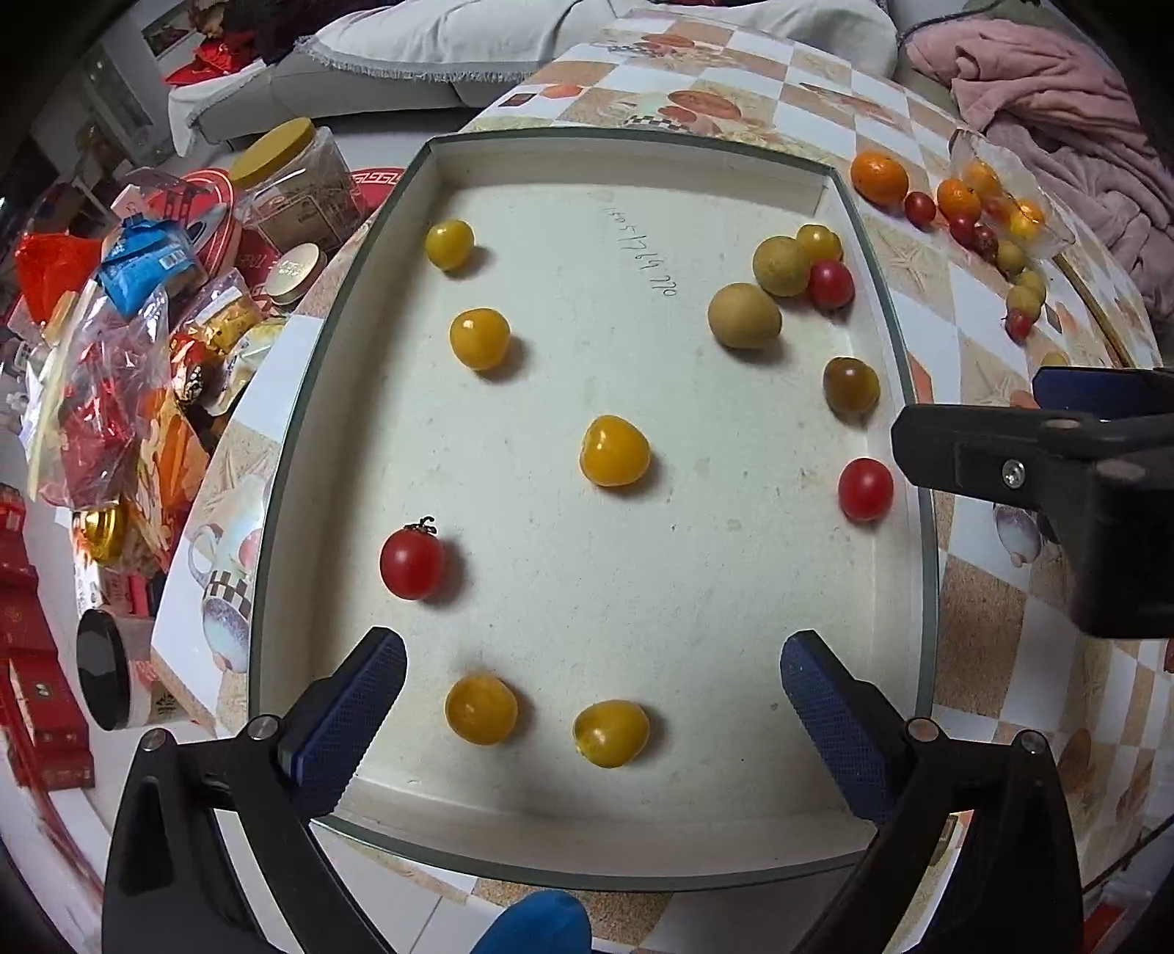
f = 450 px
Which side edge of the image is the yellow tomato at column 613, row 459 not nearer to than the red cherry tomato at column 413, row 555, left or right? Left.
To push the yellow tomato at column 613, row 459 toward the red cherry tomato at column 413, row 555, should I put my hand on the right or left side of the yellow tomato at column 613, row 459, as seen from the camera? Right.
